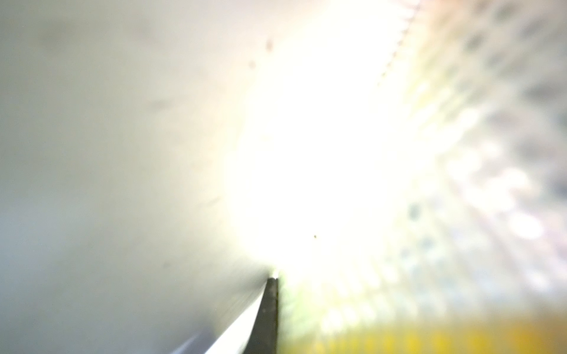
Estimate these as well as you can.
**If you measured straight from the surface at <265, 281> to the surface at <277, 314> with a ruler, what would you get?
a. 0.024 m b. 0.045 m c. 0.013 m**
a

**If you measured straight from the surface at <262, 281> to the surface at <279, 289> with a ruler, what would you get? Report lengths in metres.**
0.014 m

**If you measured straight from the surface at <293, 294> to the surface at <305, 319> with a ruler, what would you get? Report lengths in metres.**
0.011 m

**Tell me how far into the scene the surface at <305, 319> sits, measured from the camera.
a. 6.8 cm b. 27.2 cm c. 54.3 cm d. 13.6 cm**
a

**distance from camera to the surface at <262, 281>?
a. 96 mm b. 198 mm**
a

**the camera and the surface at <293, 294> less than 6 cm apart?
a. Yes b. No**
b

